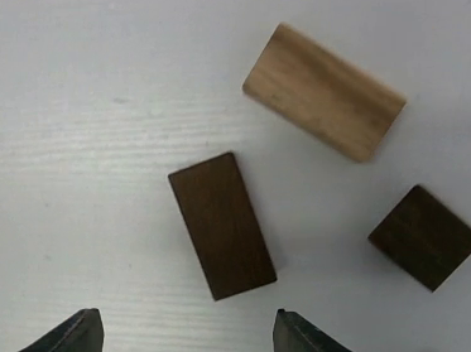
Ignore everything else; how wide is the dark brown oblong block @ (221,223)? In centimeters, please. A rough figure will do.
3

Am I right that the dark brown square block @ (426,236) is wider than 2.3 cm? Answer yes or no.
Yes.

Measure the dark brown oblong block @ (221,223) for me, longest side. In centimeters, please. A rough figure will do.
6

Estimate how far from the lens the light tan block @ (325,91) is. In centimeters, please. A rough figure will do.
20

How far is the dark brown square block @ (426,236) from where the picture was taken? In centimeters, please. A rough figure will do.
20

